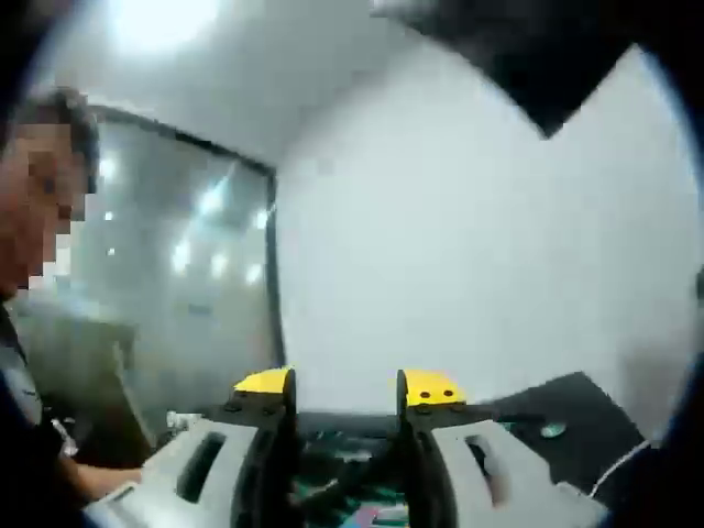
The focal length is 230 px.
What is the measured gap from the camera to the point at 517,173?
0.569 metres

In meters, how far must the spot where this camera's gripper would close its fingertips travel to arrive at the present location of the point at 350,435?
0.558

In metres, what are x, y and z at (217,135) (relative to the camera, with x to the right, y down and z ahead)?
(-0.853, -0.826, 1.154)

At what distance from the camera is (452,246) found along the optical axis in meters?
0.702

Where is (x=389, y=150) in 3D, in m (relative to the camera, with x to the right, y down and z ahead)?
(0.174, -0.493, 0.913)

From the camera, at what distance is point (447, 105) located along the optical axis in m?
0.752

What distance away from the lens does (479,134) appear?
66.1 cm

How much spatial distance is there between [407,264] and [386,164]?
0.441 m

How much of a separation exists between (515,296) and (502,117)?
647mm

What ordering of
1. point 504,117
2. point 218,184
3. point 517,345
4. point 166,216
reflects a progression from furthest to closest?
point 218,184 → point 166,216 → point 504,117 → point 517,345

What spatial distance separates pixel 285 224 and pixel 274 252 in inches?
6.88

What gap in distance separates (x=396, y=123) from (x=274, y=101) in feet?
2.628

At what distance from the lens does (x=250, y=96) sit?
3.377 feet

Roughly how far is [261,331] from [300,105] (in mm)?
1375

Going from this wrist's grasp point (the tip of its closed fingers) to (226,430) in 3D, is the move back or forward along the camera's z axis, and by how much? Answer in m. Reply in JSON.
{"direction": "back", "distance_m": 0.077}

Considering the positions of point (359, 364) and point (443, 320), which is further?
point (359, 364)

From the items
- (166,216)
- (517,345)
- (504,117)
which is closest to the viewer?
(517,345)

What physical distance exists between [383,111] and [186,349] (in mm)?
1439

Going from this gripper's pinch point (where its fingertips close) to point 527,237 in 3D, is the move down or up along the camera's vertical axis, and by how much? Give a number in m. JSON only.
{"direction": "up", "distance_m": 0.136}

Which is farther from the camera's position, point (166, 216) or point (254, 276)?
point (254, 276)

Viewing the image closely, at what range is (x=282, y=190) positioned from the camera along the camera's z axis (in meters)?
1.402

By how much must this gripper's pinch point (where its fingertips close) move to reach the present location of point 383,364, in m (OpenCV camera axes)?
(0.111, 0.313, 0.659)

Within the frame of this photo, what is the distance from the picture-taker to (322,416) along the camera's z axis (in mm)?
824

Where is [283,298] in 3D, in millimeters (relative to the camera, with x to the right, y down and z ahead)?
(-359, 188, 1212)

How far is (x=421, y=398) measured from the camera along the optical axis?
0.245 ft

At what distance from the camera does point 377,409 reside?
29.80 inches

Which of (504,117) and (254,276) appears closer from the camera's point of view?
(504,117)
